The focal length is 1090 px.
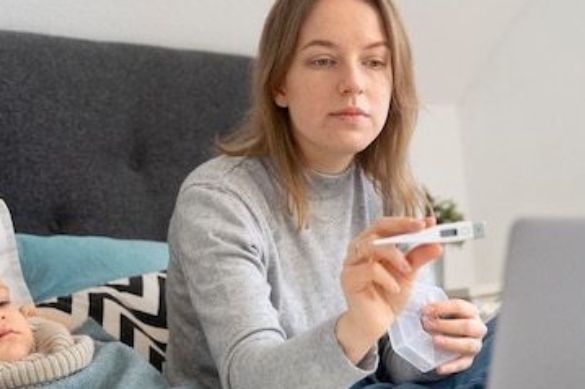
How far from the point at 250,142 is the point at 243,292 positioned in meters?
0.33

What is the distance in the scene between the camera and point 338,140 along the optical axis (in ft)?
5.17

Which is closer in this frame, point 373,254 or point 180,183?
point 373,254

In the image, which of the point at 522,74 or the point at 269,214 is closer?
the point at 269,214

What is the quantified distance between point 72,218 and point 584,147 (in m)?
1.55

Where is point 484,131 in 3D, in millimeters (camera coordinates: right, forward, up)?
(565, 3231, 187)

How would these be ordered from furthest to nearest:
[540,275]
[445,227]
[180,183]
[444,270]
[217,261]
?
[444,270] > [180,183] > [217,261] > [445,227] > [540,275]

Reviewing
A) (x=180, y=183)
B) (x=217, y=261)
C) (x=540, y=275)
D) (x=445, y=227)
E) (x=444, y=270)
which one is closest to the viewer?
(x=540, y=275)

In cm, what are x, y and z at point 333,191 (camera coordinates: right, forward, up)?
(6, 166, 0)

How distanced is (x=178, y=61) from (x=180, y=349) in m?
0.87

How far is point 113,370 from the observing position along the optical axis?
57.5 inches

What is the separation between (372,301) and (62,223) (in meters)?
0.99

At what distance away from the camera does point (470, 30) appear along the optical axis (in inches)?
122

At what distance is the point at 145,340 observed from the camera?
1.73 m

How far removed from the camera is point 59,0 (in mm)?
2216

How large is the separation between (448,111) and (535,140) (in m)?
0.28

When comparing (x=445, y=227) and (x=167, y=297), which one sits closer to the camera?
(x=445, y=227)

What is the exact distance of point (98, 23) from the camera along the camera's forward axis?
2305 millimetres

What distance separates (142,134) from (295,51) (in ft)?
2.19

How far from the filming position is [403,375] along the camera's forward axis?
5.08 ft

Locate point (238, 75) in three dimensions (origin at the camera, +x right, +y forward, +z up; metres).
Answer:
(-0.12, 2.39, 0.26)

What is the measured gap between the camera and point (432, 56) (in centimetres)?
307

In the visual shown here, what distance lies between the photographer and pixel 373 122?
1602 mm
